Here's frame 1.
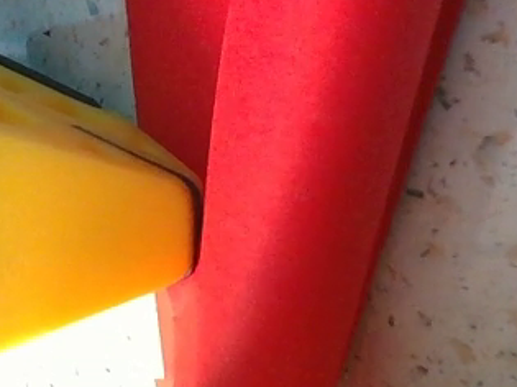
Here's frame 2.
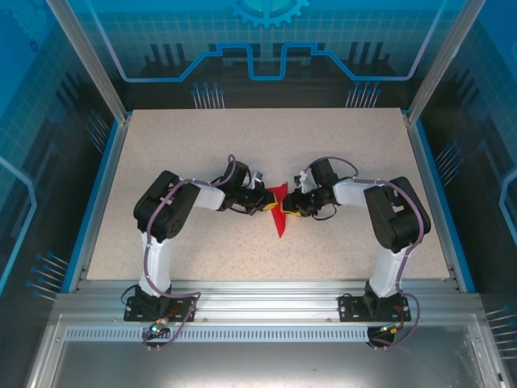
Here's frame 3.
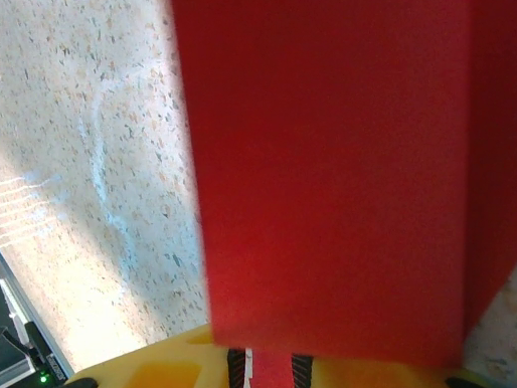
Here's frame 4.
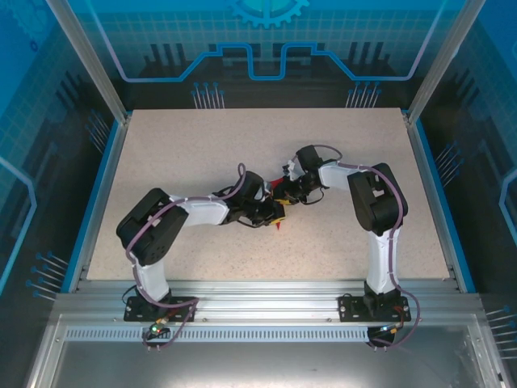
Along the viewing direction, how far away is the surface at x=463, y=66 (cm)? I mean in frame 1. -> Close to 7.5 cm.
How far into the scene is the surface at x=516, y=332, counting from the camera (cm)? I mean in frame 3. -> 5.7 cm or so.
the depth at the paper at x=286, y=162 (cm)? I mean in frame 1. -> It's 7.1 cm away.
